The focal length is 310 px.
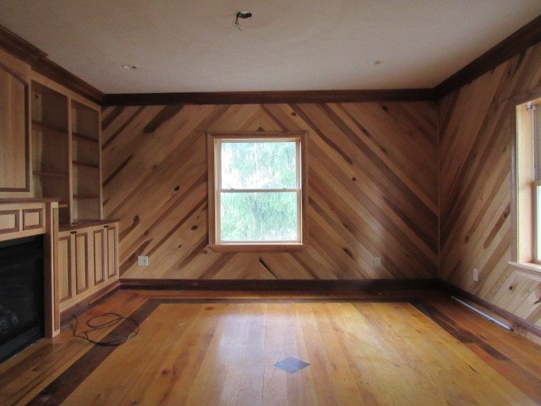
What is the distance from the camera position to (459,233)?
3.52m

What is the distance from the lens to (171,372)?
7.02 feet

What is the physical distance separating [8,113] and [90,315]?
2.00m

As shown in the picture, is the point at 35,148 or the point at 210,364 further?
the point at 35,148

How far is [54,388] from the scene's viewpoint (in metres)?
1.97

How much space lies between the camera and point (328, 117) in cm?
391

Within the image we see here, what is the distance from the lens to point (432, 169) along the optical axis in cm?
389

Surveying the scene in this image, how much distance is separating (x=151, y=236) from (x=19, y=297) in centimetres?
167

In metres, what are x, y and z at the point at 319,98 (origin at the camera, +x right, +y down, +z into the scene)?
(0.62, -1.31, 3.88)

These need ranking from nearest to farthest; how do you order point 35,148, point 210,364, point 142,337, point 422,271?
point 210,364
point 142,337
point 35,148
point 422,271

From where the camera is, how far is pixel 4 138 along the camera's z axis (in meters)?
2.42

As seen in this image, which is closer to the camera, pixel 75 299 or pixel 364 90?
pixel 75 299

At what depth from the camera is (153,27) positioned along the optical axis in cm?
239

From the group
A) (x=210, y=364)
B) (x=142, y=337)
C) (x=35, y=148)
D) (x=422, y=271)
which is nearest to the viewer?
(x=210, y=364)

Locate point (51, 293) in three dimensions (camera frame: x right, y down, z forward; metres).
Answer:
(-1.86, 0.77, 2.63)

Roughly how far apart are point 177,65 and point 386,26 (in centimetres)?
195

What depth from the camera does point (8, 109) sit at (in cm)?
247

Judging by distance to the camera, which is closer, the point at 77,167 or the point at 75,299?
the point at 75,299

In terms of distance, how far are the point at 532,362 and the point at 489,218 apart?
1311mm

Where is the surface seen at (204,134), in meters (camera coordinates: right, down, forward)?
(-0.85, -0.87, 3.96)

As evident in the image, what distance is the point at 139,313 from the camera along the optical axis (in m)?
3.21

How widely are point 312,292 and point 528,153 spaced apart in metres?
2.57

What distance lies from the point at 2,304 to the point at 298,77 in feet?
10.9
